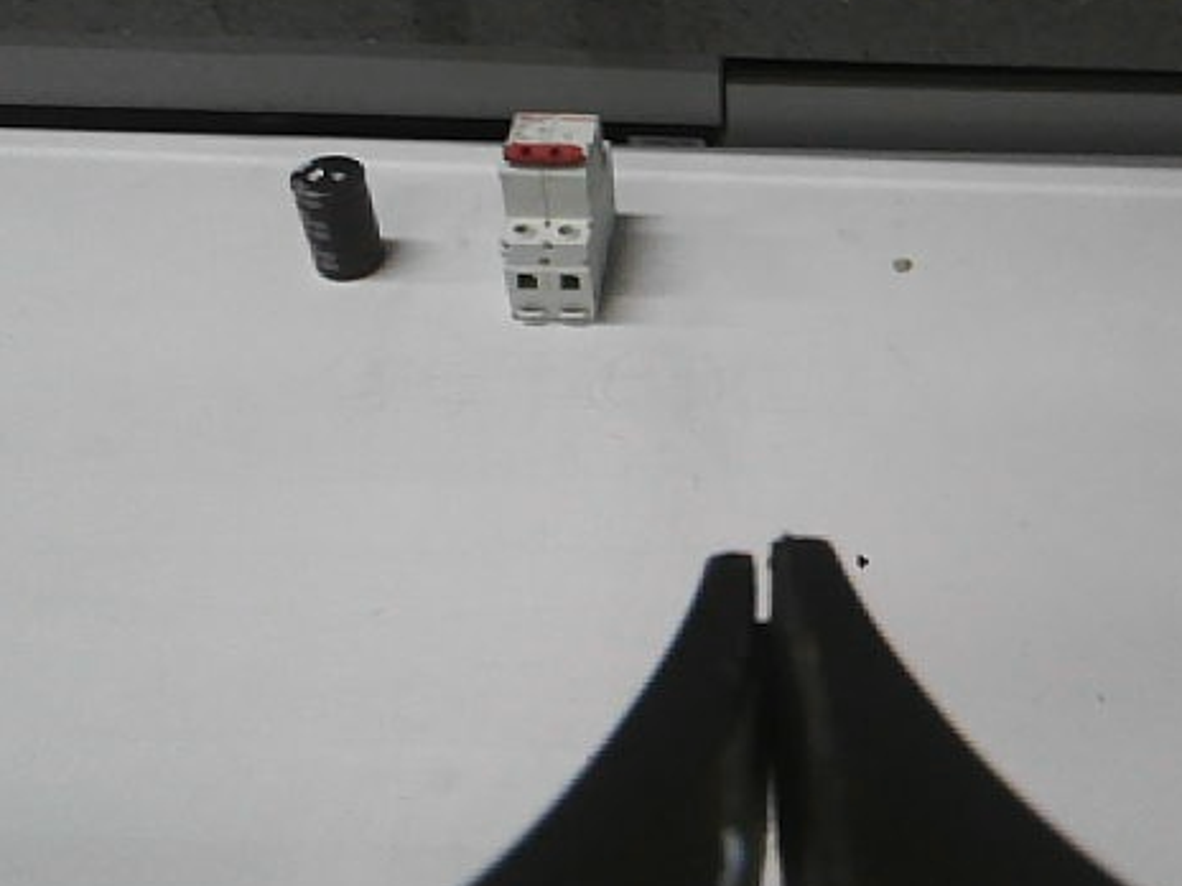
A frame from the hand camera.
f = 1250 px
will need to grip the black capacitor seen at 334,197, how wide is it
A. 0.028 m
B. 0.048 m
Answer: A
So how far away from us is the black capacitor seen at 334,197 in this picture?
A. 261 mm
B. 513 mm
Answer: B
